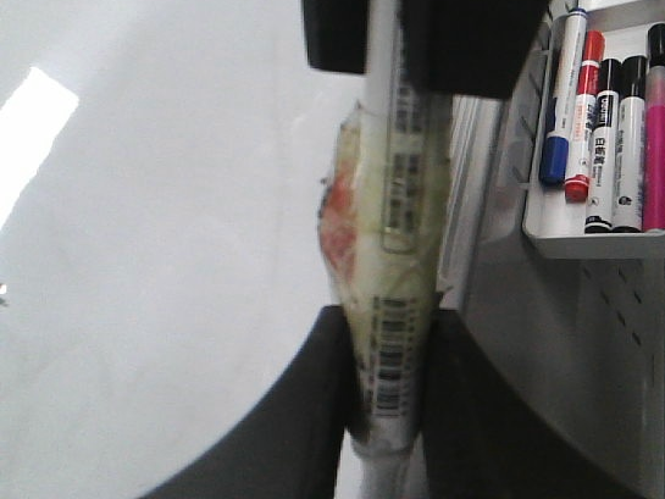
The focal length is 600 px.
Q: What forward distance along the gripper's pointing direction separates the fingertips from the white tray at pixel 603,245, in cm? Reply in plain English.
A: Along the gripper's pointing direction, the white tray at pixel 603,245 lies ahead of the fingertips by 21.2 cm.
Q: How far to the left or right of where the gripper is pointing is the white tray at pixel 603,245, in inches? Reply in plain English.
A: The left/right displacement of the white tray at pixel 603,245 relative to the tool tip is 4.9 in right.
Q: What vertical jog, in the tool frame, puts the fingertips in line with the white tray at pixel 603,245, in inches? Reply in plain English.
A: In the gripper's frame, the vertical correction needed to align with the white tray at pixel 603,245 is 3.3 in down.
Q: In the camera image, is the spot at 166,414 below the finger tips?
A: Yes.
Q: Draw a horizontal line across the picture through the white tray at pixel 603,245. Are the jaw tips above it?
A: No.
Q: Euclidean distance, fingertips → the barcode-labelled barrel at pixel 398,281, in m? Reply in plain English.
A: The distance from the fingertips to the barcode-labelled barrel at pixel 398,281 is 0.031 m.
